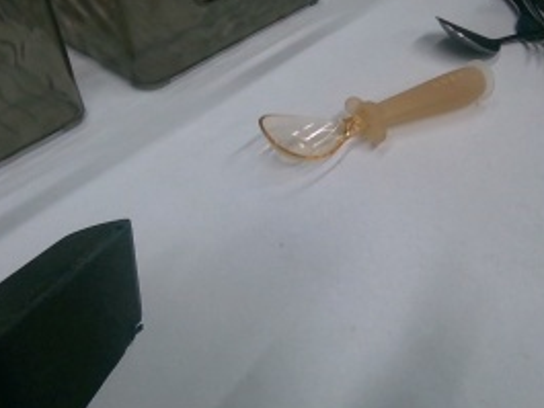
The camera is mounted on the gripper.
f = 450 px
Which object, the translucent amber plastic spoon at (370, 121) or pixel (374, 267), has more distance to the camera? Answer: The translucent amber plastic spoon at (370, 121) is the more distant one.
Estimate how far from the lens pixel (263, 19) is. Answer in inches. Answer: That's 10.1 in.
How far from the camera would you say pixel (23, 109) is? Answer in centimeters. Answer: Estimated at 18.0 cm.
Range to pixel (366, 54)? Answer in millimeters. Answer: The camera is 252 mm from pixel (366, 54).
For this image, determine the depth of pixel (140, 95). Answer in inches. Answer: It's roughly 8.6 in from the lens.
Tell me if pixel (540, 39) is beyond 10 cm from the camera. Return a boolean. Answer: true
